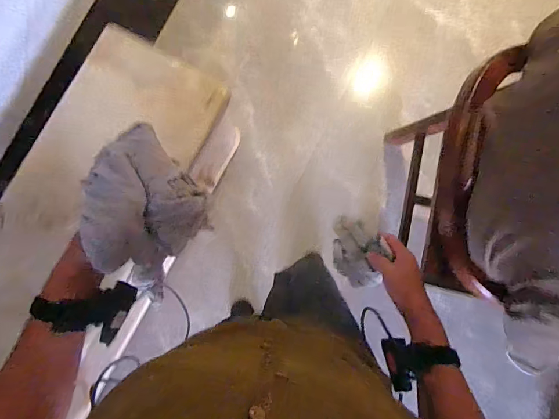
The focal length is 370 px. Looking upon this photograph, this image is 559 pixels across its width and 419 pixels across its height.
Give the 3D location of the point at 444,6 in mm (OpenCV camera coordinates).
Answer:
(696, -857, 1553)

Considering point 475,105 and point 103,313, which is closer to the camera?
point 103,313

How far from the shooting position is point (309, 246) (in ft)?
4.769

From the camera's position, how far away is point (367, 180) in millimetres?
1448

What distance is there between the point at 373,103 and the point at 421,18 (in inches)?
18.40

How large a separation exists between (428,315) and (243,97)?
119.6 cm

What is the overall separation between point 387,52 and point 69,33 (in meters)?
1.217

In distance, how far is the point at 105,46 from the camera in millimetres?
943

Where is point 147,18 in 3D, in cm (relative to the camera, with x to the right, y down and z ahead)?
(-53.7, -77.3, 144.7)

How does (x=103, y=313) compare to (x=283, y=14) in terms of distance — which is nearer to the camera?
(x=103, y=313)

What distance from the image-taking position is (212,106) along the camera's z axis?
0.909m

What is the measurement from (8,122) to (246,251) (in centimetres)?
87.8

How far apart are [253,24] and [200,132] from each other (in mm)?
936

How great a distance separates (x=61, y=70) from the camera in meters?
1.114

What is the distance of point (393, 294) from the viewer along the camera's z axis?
21.78 inches

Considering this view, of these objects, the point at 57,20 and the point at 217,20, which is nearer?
the point at 57,20

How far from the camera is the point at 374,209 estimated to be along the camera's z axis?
1.441m

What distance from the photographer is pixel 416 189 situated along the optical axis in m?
1.295

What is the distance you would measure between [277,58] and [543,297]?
1.337 meters

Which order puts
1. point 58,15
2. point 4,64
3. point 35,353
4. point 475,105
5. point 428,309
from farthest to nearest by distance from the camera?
point 58,15
point 4,64
point 475,105
point 428,309
point 35,353

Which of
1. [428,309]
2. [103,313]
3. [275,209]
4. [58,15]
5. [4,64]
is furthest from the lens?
[275,209]

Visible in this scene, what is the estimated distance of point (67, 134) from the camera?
0.948 m

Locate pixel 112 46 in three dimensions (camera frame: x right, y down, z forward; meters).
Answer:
(-0.445, -0.436, 0.951)
